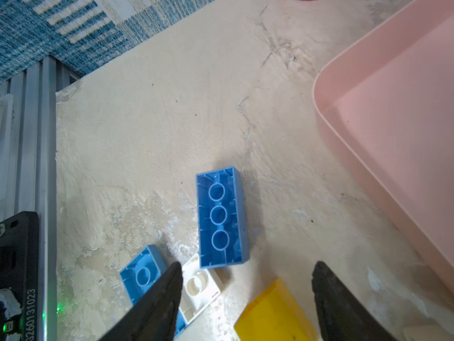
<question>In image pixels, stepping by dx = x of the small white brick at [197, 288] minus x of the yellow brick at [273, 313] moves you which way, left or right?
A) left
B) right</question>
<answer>A) left</answer>
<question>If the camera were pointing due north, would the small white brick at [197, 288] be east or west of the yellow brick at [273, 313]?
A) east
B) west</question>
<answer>B) west</answer>
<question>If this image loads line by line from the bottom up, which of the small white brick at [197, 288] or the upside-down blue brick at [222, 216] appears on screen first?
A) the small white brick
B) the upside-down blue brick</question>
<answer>A) the small white brick</answer>
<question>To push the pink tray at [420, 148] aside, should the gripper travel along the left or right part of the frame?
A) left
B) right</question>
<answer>B) right</answer>
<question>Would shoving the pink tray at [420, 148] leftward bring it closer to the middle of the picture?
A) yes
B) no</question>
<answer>A) yes</answer>
